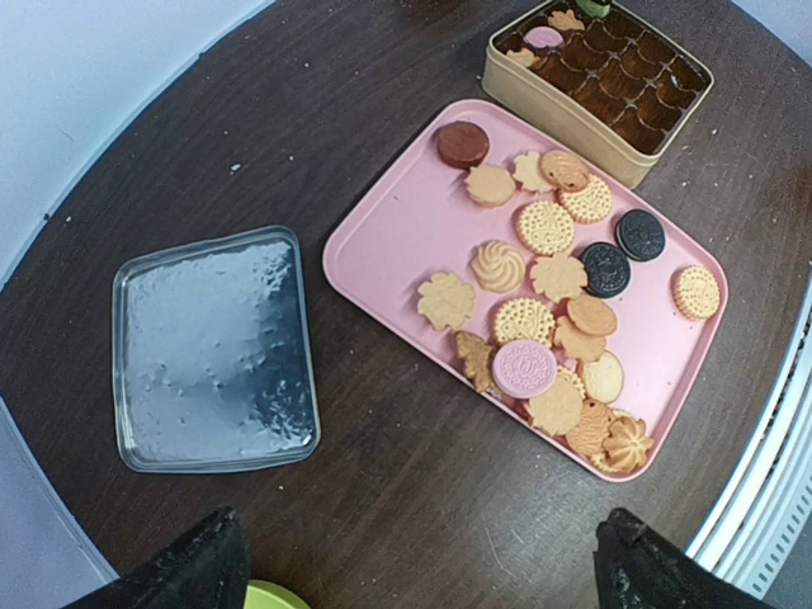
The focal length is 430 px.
Measured left/right from the fingertips, the pink tray at column 415, row 227 sits 5 millimeters to the left.
Measured from the camera, the pink tray at column 415, row 227 is 337 millimeters away.
In the wrist camera image, the vertical offset of the pink tray at column 415, row 227 from the gripper's pointing line is 14 millimeters up.
